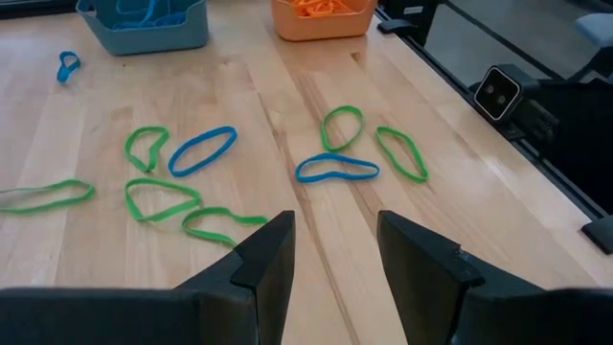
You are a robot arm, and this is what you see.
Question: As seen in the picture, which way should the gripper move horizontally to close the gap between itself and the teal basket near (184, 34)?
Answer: left

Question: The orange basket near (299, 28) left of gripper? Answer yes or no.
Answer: yes

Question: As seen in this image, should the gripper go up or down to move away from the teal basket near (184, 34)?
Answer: down

